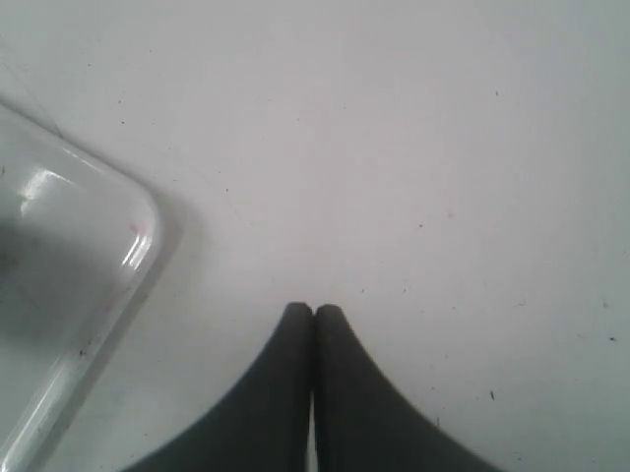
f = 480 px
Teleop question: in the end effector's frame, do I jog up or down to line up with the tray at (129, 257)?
Down
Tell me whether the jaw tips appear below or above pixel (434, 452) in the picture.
Above
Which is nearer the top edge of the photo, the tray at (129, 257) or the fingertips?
The tray at (129, 257)
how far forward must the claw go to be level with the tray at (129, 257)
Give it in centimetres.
Around 15.7 cm
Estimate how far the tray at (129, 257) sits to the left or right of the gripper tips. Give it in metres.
0.105 m left
